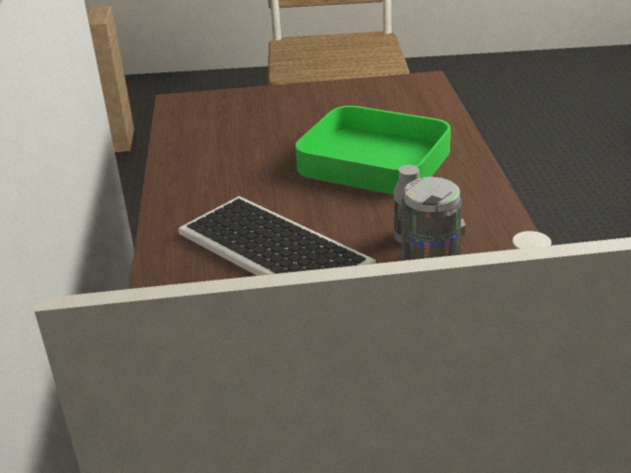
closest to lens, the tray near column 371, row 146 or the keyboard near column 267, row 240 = keyboard
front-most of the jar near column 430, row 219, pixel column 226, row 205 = jar near column 430, row 219
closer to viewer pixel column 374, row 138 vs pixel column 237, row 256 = pixel column 237, row 256
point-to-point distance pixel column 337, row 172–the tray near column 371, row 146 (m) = 0.15
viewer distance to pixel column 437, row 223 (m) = 1.20
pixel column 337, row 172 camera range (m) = 1.50
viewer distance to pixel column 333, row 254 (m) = 1.29
